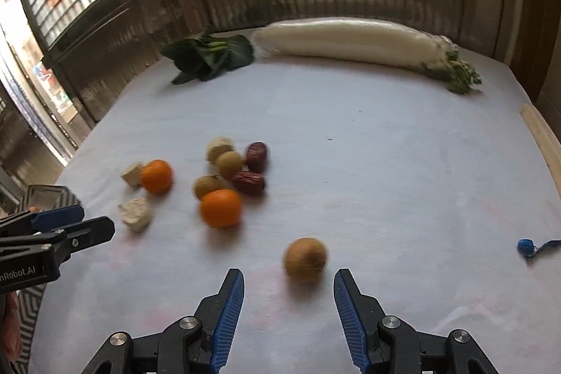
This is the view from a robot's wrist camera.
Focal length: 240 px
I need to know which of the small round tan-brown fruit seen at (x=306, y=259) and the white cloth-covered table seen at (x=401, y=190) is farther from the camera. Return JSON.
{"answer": "white cloth-covered table"}

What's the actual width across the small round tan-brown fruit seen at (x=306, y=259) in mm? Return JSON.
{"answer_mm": 25}

